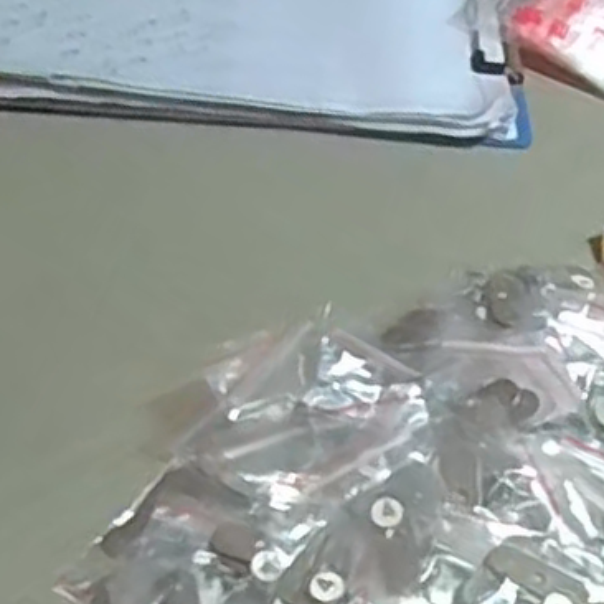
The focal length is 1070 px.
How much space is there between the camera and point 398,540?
33.5 cm

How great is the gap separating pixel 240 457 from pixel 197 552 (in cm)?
3.4

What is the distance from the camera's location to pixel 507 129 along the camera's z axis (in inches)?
20.20

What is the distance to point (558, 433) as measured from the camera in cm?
37.6

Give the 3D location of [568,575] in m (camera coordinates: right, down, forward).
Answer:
(0.085, 0.087, 0.336)

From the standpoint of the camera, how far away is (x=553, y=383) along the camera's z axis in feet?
1.28

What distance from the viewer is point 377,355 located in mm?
393

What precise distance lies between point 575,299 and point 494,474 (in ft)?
0.35

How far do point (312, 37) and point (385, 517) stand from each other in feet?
0.98

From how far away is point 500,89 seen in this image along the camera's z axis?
52.9cm

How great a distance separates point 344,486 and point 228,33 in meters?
0.29

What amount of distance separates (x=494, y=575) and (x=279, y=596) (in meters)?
0.07

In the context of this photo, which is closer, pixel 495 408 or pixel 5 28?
pixel 495 408

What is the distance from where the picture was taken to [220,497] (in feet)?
1.17

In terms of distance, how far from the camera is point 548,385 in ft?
1.28

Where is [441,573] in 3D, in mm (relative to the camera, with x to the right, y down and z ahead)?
(44, 84, 331)

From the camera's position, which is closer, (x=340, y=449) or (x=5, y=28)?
(x=340, y=449)

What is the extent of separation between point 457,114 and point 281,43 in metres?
0.10

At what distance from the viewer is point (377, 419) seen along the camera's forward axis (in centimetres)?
36.8

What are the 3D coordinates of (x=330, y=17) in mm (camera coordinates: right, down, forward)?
(16, -153, 571)
